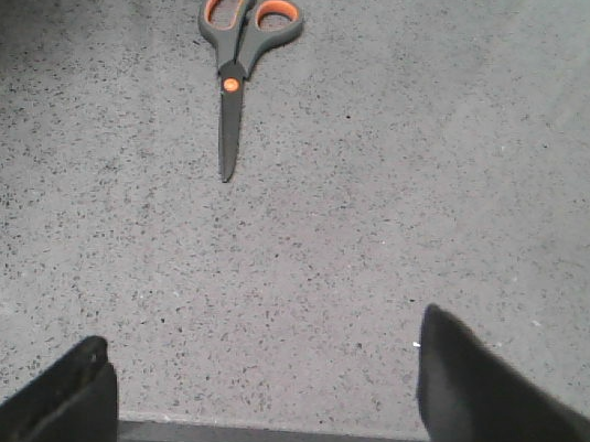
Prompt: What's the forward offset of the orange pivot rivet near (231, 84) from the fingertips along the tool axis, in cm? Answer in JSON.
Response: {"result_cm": 29.0}

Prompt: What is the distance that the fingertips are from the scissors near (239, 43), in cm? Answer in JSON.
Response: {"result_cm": 33.4}

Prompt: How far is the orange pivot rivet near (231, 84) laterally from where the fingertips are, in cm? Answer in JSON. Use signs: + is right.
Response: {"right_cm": -2.5}

